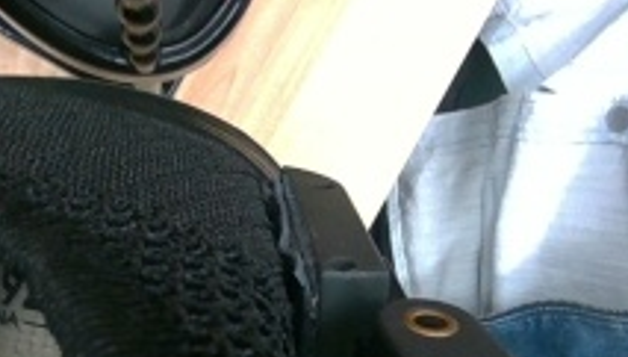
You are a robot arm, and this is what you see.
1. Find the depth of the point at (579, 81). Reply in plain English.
That's 45.6 centimeters.
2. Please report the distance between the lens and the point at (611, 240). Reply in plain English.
It's 43.6 centimeters away.
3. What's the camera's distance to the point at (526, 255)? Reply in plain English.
Roughly 45.8 centimeters from the viewpoint.
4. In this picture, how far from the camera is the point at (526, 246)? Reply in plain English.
About 45.8 centimeters from the camera.
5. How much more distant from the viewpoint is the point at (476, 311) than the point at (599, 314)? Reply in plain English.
6.8 centimeters behind.
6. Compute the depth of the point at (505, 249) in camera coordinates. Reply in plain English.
46.0 centimeters, roughly.
